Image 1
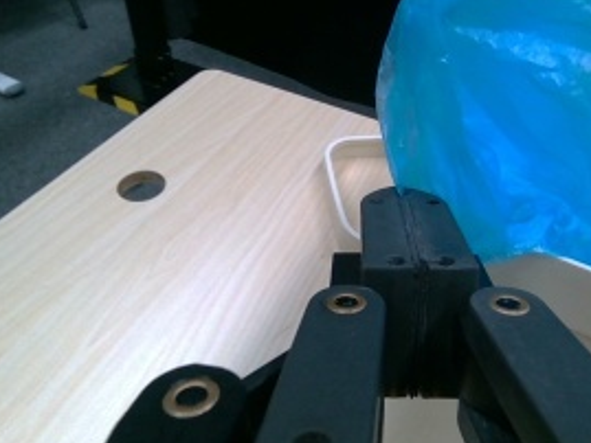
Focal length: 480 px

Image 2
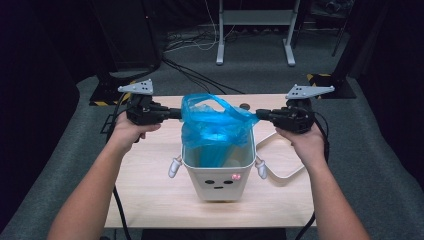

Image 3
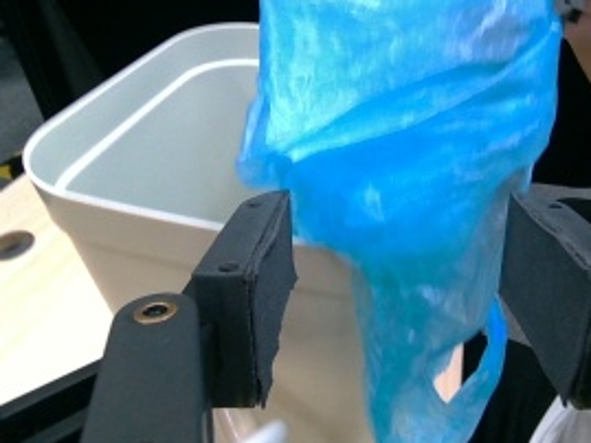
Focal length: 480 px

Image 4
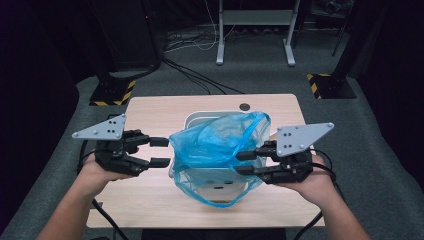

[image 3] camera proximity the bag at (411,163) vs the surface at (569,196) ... bag at (411,163)
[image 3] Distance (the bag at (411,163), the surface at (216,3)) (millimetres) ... 1392
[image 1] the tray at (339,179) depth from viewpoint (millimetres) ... 556
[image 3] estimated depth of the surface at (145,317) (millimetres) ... 72
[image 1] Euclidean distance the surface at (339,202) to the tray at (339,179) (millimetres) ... 66
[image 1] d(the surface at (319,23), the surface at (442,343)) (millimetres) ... 1461
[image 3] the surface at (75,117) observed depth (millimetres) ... 209
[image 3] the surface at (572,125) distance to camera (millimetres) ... 1248
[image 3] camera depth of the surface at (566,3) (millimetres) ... 186
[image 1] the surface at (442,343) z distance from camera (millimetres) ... 82
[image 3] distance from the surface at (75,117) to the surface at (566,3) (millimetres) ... 212
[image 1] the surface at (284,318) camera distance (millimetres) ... 430
